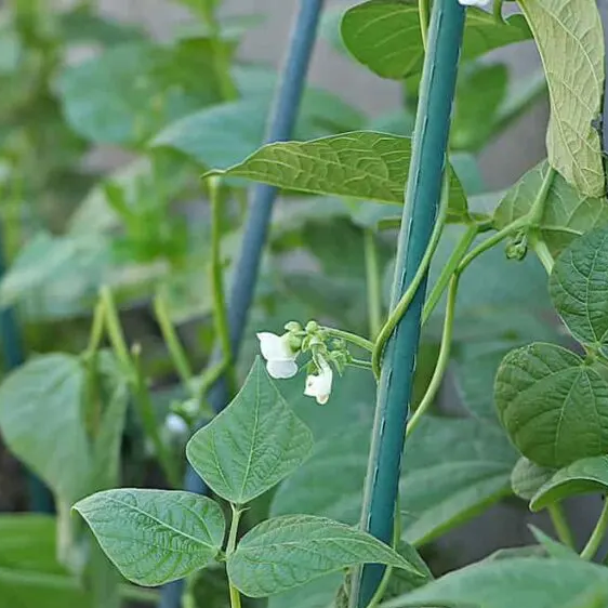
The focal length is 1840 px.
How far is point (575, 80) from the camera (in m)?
0.717
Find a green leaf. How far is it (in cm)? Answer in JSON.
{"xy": [342, 169], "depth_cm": 75.6}
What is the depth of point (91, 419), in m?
1.104
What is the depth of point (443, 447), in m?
0.934
